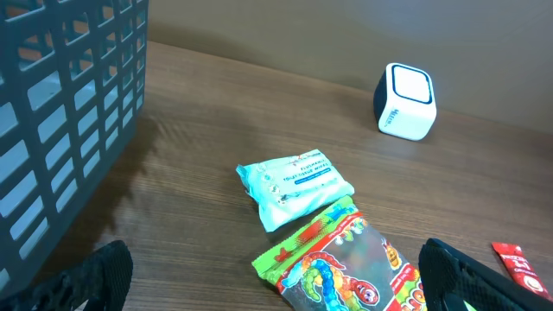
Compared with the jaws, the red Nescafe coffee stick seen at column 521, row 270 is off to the right.
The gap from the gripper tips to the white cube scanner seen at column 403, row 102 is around 0.44 m.
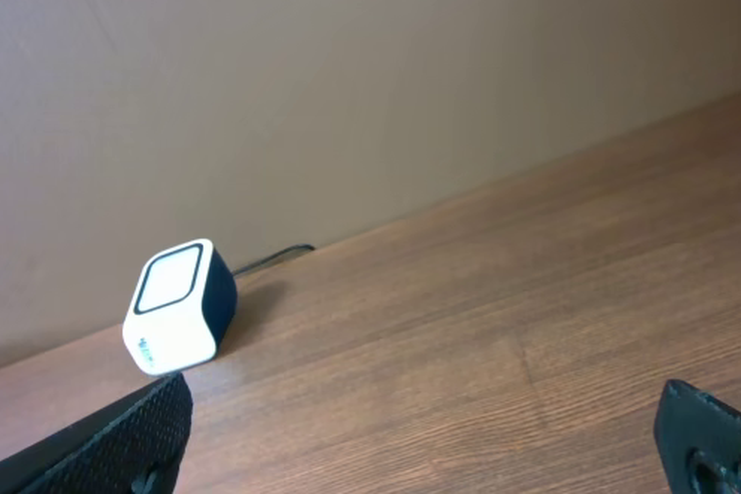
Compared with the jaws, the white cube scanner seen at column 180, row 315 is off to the left.
